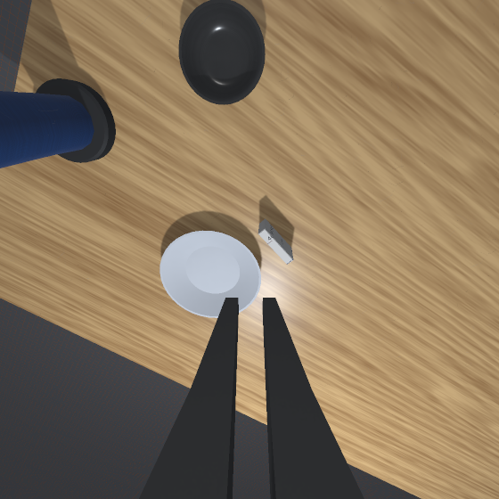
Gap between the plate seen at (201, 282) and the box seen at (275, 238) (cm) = 2.9
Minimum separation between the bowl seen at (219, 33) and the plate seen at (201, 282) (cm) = 14.9
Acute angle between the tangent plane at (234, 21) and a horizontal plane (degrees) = 49
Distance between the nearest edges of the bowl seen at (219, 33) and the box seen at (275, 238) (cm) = 14.3
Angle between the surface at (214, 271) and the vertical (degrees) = 90
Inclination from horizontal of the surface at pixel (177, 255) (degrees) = 34
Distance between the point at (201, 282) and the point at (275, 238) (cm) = 14.4
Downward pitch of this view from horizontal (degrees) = 63
